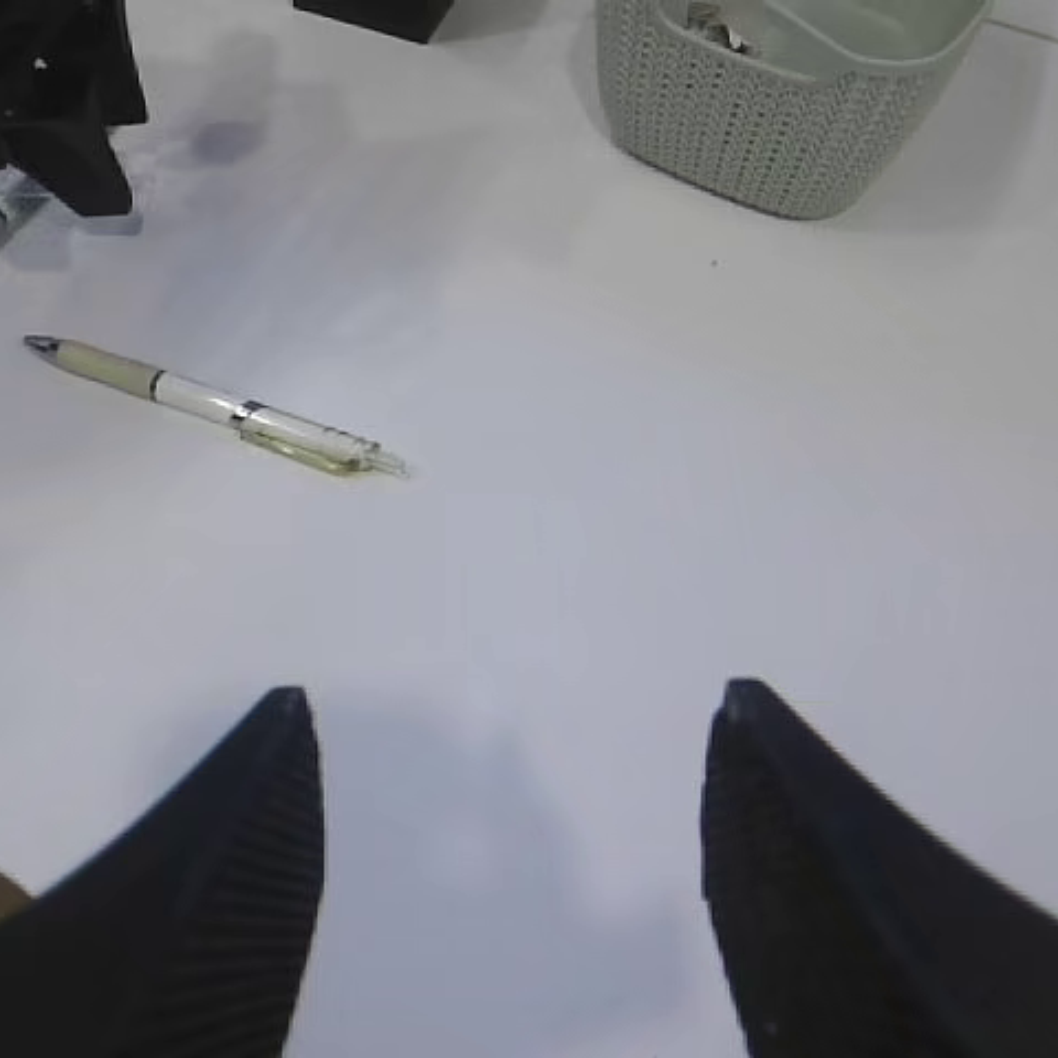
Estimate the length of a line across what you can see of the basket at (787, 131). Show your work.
Actual span ≈ 13.6 cm
Opposite edges: (605, 109), (929, 109)
Span in pixels = 929 - 605 = 324 px
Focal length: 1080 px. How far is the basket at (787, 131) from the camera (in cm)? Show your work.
Distance from the camera = focal length · actual span / span in pixels = 1080 · 13.6 / 324 = 45.3 cm
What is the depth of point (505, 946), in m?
0.307
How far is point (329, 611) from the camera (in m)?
0.359
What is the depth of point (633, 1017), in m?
0.300
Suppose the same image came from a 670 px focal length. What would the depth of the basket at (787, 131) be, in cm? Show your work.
Distance from the camera = focal length · actual span / span in pixels = 670 · 13.6 / 324 = 28.1 cm
